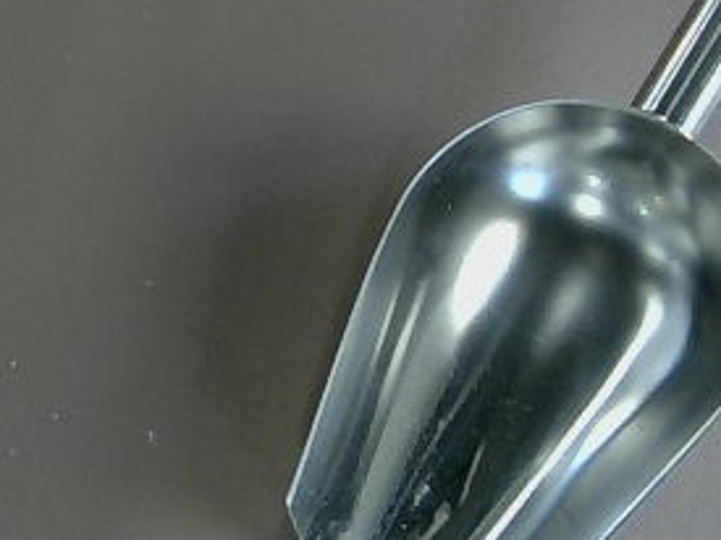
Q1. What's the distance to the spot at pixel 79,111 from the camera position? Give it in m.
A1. 0.338

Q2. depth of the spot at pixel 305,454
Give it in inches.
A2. 12.3

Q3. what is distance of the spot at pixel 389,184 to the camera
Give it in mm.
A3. 345

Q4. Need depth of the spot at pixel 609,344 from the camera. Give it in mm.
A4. 324

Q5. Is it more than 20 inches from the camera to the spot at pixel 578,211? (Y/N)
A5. N

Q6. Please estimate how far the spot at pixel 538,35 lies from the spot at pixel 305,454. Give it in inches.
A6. 5.4

